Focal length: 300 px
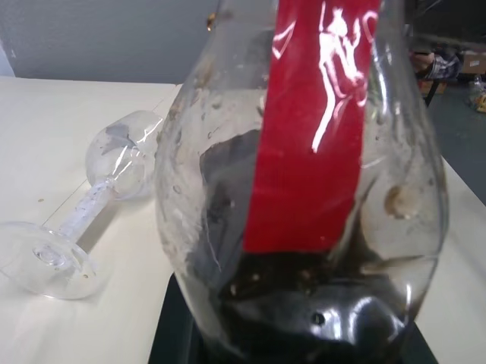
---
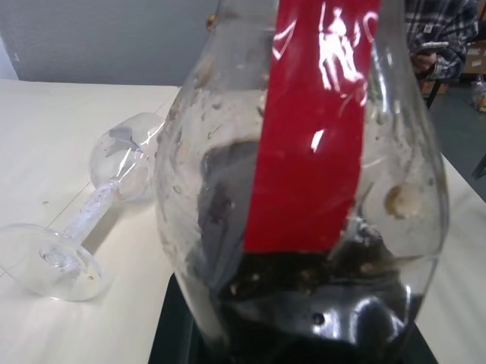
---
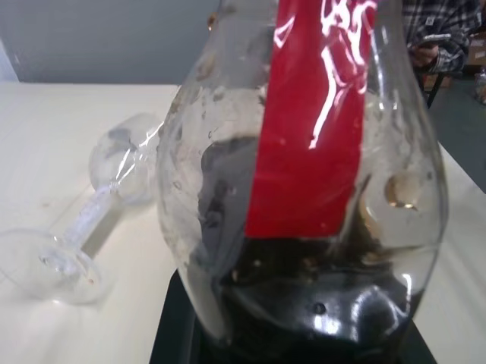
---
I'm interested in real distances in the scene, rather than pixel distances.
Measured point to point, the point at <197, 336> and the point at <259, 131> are 4.6 centimeters apart.
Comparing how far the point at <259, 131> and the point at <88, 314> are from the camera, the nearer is the point at <259, 131>.
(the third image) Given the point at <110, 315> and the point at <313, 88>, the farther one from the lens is the point at <110, 315>.
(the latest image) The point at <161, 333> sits 6.2 centimeters from the camera.
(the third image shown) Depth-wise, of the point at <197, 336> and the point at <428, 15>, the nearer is the point at <197, 336>.
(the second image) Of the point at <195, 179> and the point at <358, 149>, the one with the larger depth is the point at <195, 179>.
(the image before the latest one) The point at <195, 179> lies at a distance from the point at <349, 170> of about 4.1 centimeters.
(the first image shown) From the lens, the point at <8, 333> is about 17.9 centimeters away.
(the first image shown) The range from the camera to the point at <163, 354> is 5.5 centimeters.
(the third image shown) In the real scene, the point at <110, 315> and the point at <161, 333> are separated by 15.8 centimeters, point to point.
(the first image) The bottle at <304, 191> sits 6.9 centimeters from the camera.
